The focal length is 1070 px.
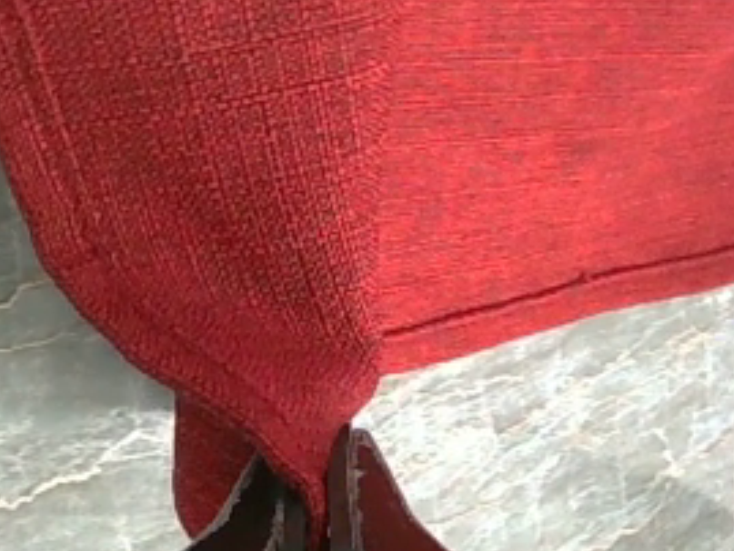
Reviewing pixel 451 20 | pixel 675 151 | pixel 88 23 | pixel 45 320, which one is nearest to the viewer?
pixel 88 23

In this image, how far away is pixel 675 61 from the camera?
233mm

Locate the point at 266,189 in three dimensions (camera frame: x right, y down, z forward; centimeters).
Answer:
(-1.3, -1.1, 14.0)

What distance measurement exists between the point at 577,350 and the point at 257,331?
0.12 m

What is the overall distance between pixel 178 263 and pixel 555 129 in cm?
9.9

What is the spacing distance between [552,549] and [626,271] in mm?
78

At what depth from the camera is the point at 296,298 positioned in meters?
0.15

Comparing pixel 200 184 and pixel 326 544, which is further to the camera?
pixel 200 184

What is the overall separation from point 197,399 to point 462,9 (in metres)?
0.09

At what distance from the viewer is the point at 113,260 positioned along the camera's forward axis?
14.4cm

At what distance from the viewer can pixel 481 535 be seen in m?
0.26

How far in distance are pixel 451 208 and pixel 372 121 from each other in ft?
0.20

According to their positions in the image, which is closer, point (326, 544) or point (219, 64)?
point (326, 544)

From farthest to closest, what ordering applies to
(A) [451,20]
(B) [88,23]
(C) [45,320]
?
(A) [451,20] → (C) [45,320] → (B) [88,23]

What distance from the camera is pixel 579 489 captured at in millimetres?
277

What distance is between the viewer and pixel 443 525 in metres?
0.24

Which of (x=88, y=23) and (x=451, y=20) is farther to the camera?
(x=451, y=20)

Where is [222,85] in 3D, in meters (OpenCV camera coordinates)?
(-0.018, -0.024, 0.134)

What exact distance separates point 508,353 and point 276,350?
9.9cm

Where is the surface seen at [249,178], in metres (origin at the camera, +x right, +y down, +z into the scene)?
(-0.015, -0.012, 0.139)

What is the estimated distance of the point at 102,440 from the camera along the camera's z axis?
0.17 meters

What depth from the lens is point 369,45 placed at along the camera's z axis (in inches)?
5.53

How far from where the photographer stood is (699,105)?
0.810 feet
